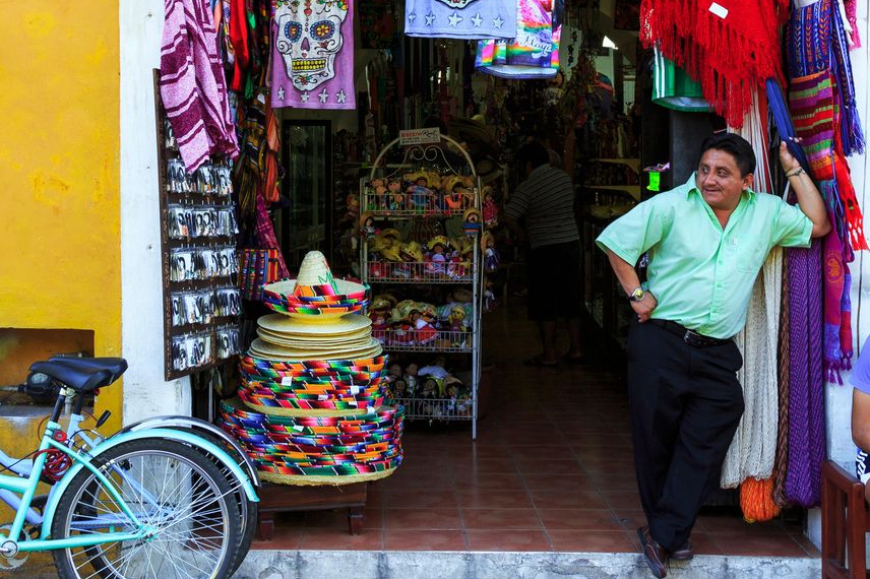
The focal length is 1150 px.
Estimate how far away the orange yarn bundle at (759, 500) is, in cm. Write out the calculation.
Endpoints: (759, 479), (759, 523)
Physical span: about 18.9 cm
Span in the image = 523 - 479 = 44 px
Depth = focal length * physical span / span in the image = 1150 * 18.9 / 44 = 494.0 cm
